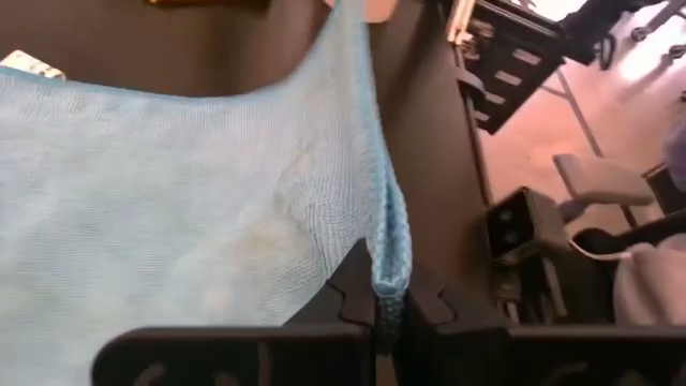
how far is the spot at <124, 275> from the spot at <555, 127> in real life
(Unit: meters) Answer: 2.456 meters
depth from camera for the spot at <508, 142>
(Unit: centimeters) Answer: 185.5 centimeters
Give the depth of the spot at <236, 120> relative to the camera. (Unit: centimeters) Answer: 24.4 centimeters
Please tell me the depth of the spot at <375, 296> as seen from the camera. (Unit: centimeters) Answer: 7.1 centimeters
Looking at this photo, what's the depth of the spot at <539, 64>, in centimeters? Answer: 58.0 centimeters
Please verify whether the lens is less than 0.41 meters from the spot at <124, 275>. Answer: Yep
